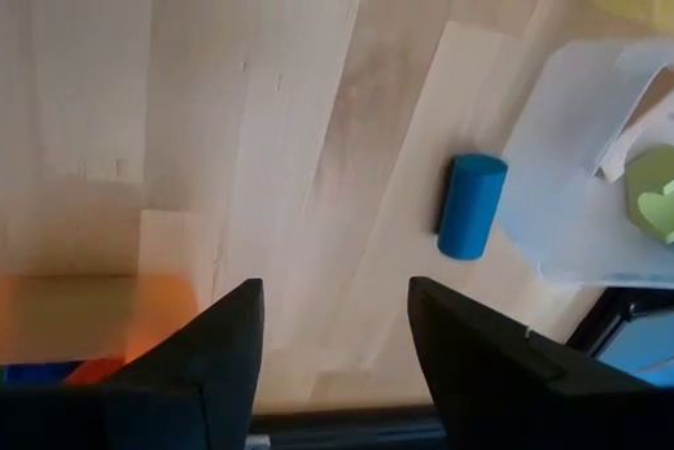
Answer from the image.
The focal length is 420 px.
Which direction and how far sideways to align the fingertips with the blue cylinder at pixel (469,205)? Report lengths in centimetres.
9.2cm to the right
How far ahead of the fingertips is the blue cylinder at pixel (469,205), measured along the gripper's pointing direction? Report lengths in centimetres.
about 14.0cm
